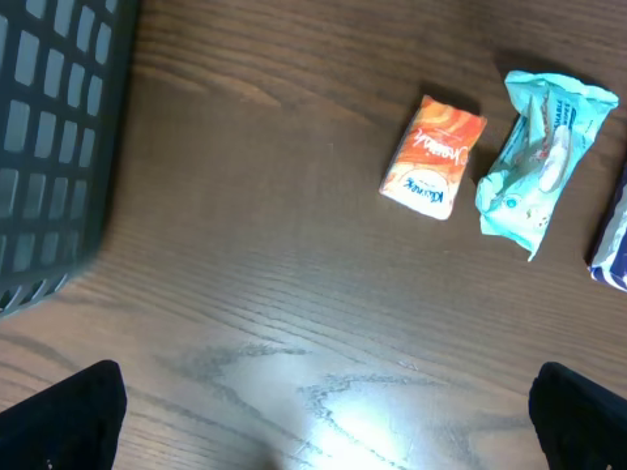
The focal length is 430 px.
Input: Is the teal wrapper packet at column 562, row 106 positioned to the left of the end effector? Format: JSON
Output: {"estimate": false}
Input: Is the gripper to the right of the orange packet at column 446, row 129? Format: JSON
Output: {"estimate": false}
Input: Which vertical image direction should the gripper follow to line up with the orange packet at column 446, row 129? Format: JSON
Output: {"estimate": "up"}
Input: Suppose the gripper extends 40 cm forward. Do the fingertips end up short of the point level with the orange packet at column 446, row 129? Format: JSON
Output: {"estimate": false}
